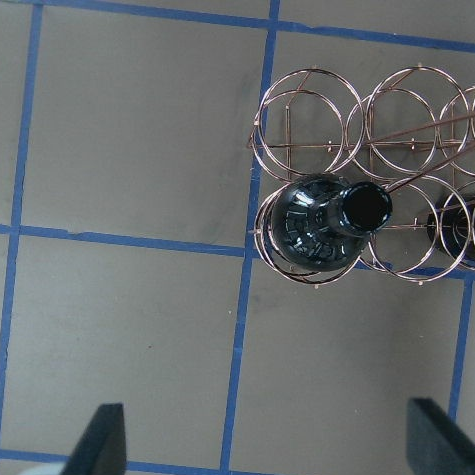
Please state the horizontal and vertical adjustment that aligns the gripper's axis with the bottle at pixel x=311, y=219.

0.043 metres to the right and 0.058 metres up

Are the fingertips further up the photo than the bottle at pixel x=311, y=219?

no

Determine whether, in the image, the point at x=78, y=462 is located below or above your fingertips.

below

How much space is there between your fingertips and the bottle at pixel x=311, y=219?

approximately 0.169 metres

